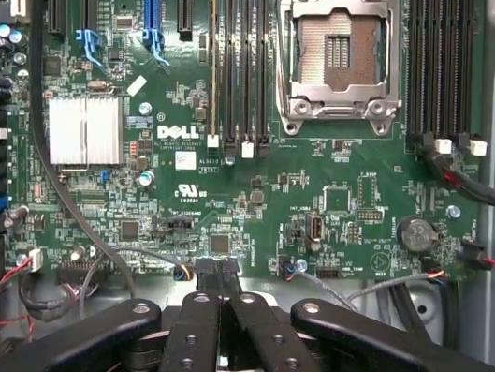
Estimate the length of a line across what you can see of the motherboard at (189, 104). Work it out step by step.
Real size ~ 30.4 cm
Opposite edges: (5, 104), (479, 104)
Size in pixels = 479 - 5 = 474 px
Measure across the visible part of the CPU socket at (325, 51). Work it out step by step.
Real size ~ 7.7 cm
Opposite edges: (276, 51), (399, 53)
Size in pixels = sqrt((399 - 276)**2 + (53 - 51)**2) = 123 px
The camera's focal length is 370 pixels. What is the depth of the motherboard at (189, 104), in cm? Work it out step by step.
Distance from the camera = focal length * real size / size in pixels = 370 * 30.4 / 474 = 23.7 cm
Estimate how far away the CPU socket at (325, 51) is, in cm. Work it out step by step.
Distance from the camera = focal length * real size / size in pixels = 370 * 7.7 / 123 = 23.2 cm
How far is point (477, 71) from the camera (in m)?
0.23
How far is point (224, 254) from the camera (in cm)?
23.7
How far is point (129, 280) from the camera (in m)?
0.22
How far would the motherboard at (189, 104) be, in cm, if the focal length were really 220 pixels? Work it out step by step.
Distance from the camera = focal length * real size / size in pixels = 220 * 30.4 / 474 = 14.1 cm
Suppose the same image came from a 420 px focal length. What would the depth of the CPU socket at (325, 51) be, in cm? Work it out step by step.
Distance from the camera = focal length * real size / size in pixels = 420 * 7.7 / 123 = 26.3 cm
